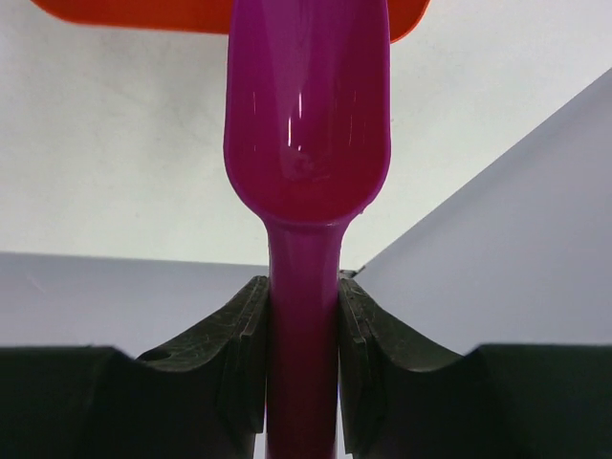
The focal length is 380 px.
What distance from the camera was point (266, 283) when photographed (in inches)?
4.95

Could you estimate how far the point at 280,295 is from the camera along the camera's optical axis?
10.8 centimetres

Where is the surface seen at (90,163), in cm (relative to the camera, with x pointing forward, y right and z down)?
(30.0, -17.2, -5.2)

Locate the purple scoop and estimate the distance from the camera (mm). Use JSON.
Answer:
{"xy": [306, 125], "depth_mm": 97}

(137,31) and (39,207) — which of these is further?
(39,207)

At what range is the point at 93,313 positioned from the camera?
1.416 ft

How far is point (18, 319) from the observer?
39.5 centimetres

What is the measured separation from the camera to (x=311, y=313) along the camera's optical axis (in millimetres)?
107

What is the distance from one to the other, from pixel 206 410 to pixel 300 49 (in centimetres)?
8.4

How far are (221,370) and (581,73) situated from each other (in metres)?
0.399

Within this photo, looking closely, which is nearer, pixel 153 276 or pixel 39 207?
pixel 39 207

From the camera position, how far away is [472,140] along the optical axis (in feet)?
1.228

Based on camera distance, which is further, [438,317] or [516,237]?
[438,317]

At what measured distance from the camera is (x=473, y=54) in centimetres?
28.4

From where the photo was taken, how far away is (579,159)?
367 mm

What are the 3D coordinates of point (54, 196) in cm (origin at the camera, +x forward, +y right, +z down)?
(32.5, -21.7, -2.8)

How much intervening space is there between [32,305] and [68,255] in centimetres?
6.3

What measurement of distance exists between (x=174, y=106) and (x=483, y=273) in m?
0.377
